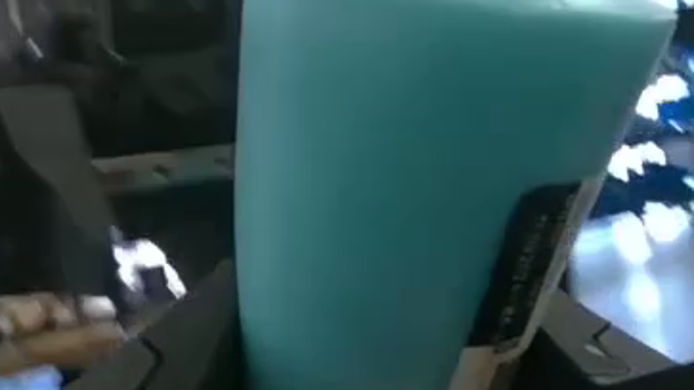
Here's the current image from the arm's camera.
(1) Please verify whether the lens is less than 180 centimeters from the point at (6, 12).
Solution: no
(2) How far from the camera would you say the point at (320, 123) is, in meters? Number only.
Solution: 0.066
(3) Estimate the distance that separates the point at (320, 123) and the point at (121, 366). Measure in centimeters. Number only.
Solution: 3.4
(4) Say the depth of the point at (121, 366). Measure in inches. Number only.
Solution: 2.6
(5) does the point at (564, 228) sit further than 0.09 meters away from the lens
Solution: no
